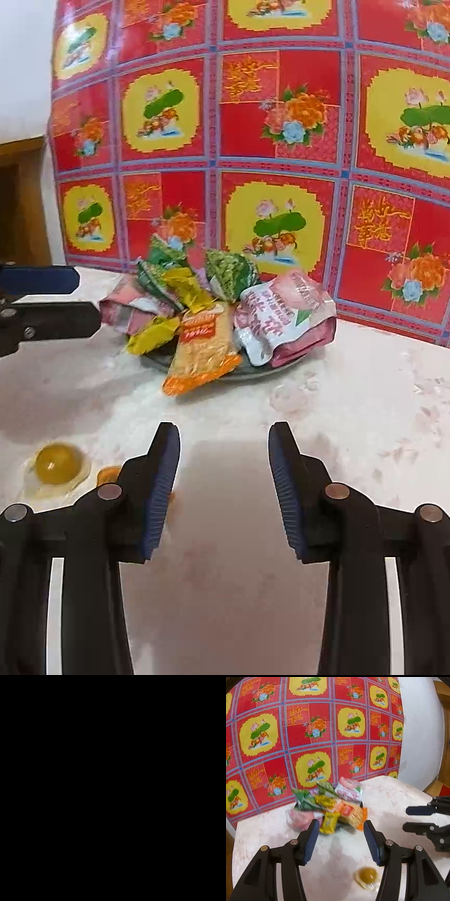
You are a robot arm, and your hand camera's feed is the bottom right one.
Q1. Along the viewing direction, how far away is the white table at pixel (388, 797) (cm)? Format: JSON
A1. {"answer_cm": 30.2}

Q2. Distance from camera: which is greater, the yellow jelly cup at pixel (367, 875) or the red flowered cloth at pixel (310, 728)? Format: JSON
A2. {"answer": "red flowered cloth"}

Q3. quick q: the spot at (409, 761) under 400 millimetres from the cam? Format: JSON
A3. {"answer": false}

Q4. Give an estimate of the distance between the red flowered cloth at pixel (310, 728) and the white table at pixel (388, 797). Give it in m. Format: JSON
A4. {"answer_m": 0.311}

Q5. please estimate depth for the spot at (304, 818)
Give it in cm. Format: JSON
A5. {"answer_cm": 17.0}

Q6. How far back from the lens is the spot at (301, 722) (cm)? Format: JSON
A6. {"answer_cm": 23.8}

